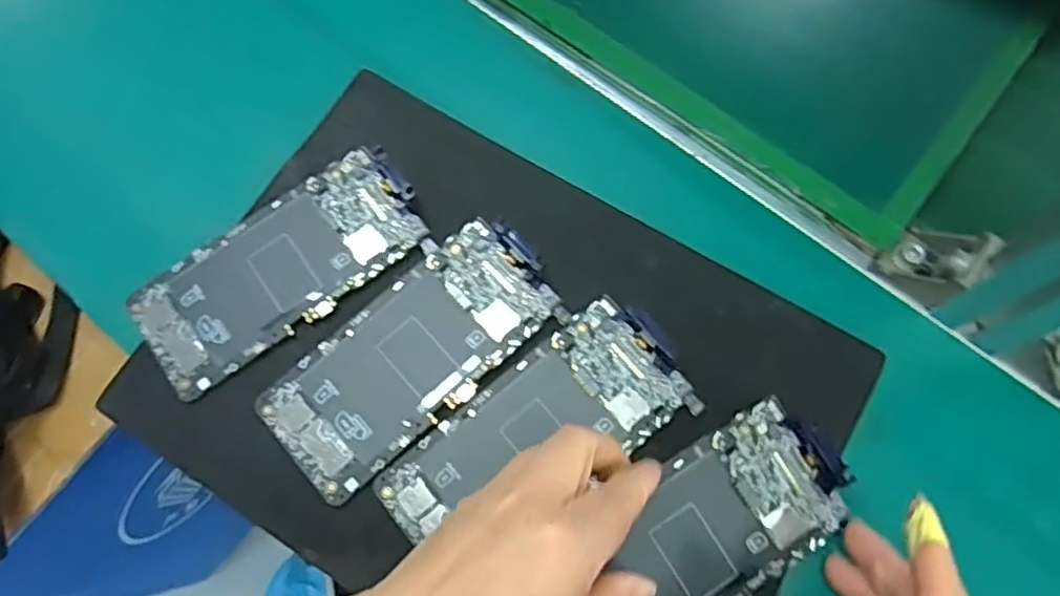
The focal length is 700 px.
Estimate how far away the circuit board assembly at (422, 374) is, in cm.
37.3
